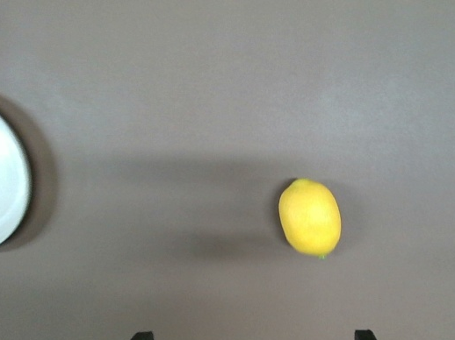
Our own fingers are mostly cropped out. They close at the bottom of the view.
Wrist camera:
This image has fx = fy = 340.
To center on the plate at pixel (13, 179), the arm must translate left.
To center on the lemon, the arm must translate right.
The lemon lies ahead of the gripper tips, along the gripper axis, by 0.176 m.
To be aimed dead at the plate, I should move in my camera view up.
